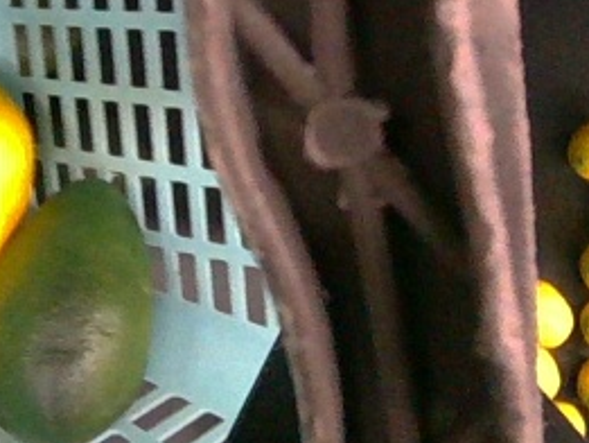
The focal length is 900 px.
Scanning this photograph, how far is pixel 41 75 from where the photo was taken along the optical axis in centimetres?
31.8

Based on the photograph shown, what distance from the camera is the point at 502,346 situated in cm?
5.7

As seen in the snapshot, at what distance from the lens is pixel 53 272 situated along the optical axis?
288 mm

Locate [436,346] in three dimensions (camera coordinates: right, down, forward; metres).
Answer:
(0.009, 0.008, 0.058)

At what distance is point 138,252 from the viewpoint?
0.308m

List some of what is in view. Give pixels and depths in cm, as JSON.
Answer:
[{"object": "dark green avocado", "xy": [66, 313], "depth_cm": 28.5}]

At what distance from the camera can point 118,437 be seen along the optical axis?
304mm

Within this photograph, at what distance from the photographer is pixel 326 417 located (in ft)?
0.194

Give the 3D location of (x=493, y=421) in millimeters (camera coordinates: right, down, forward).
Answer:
(12, 12, 57)

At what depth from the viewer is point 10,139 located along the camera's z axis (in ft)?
0.955

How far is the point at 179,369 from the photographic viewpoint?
32.2 centimetres
